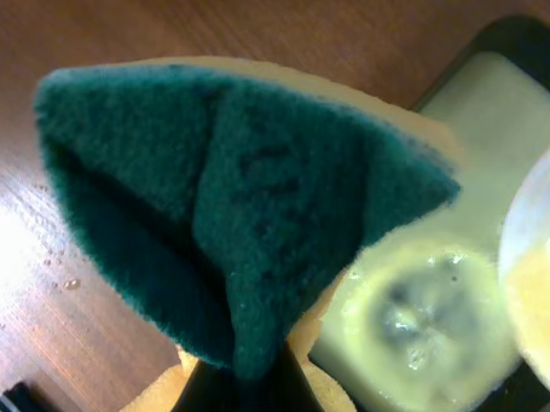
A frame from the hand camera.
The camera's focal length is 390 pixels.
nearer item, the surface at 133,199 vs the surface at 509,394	The surface at 133,199.
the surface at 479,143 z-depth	290 millimeters.
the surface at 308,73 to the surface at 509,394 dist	278 millimeters.
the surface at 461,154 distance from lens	291 millimeters.
